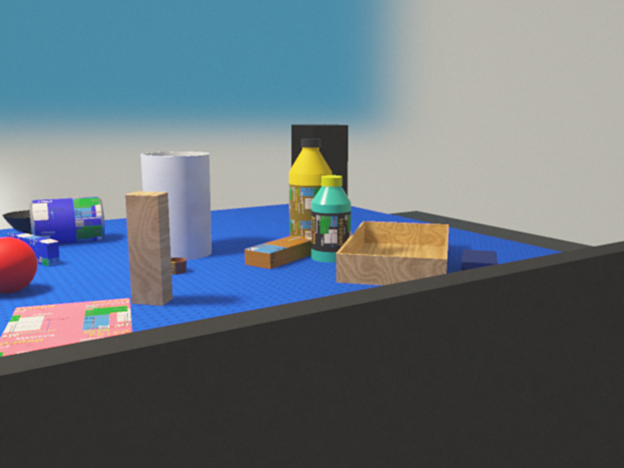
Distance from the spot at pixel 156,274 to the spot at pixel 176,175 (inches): 9 inches
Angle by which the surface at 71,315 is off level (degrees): 0°
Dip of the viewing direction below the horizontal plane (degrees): 11°
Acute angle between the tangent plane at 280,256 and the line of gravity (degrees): 0°
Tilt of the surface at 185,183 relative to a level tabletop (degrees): 90°
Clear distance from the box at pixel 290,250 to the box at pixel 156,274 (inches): 7 inches
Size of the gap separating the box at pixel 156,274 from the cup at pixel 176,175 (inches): 7 inches
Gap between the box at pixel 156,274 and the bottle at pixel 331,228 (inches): 10 inches
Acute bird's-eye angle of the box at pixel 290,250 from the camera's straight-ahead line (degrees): 33°
